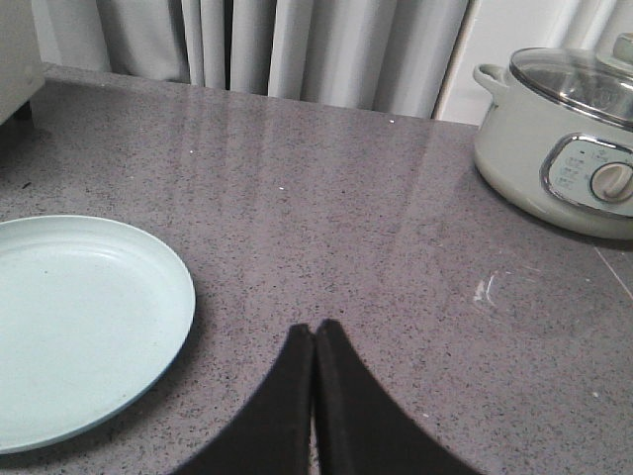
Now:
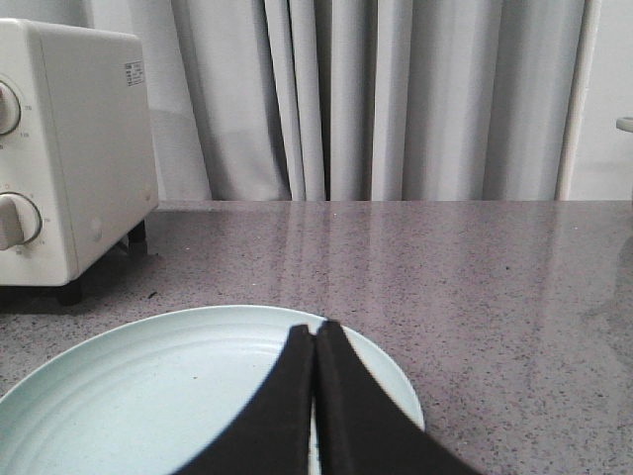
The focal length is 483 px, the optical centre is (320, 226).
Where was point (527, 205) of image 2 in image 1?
[403, 120]
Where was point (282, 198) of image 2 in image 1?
[181, 78]
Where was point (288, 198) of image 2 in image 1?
[187, 79]
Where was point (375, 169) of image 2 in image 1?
[272, 65]
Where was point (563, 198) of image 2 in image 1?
[438, 116]
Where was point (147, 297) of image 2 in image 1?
[22, 187]
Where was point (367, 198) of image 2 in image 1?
[265, 90]
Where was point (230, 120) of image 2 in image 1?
out of view
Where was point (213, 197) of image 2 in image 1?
[112, 66]
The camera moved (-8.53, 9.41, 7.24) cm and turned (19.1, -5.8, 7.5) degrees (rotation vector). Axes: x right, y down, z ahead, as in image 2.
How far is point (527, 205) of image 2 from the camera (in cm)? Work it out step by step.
In image 1: (403, 120)
Lens distortion: small
Without the rotation = (403, 120) rotated by (-19.1, 5.8, -7.5) degrees = (448, 269)
Disparity in x = 448 − 527 = -79 px
Pixels from centre = 448 − 320 = 128 px
Depth = (focal length × move right − pixels from centre × move ahead) ÷ disparity = (483 × (-8.53) − 128 × 7.24) ÷ (-79) = (-4119.99 − 926.72) ÷ (-79) = -5046.71 ÷ (-79) = 63.9 cm
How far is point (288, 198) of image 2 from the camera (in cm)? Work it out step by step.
In image 1: (187, 79)
Lens distortion: small
Without the rotation = (187, 79) rotated by (-19.1, 5.8, -7.5) degrees = (236, 260)
Disparity in y = 260 − 198 = 62 px
Pixels from centre = 260 − 226 = 34 px
Depth = (focal length × move down − pixels from centre × move ahead) ÷ disparity = (483 × 9.41 − 34 × 7.24) ÷ 62 = (4545.03 − 246.16) ÷ 62 = 4298.87 ÷ 62 = 69.3 cm
